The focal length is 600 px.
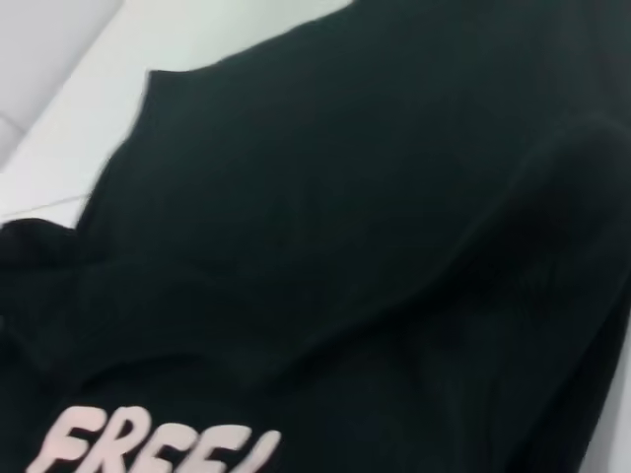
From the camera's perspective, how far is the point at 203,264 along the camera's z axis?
0.421 metres

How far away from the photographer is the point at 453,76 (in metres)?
0.401

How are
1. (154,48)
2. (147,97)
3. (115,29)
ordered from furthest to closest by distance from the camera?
(115,29), (154,48), (147,97)

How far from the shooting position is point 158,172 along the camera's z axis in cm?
54.4

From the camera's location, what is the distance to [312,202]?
0.400m

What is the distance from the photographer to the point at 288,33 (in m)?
0.585

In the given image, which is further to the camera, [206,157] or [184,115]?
[184,115]

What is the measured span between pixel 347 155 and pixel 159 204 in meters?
0.184

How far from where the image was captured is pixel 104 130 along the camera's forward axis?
27.69 inches

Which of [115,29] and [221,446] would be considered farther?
[115,29]

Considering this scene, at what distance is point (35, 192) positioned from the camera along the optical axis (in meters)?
0.703

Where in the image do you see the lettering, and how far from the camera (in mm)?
(149, 444), 332 mm

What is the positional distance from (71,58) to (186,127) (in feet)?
1.657

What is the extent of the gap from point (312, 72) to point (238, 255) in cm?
19.1

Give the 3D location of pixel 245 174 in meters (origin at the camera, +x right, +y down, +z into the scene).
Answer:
(-0.060, -0.050, 0.469)

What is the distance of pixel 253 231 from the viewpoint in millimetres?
416

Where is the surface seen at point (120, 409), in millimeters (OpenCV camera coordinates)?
(-121, 103, 363)

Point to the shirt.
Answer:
[375, 227]

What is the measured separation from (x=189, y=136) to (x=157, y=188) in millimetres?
64
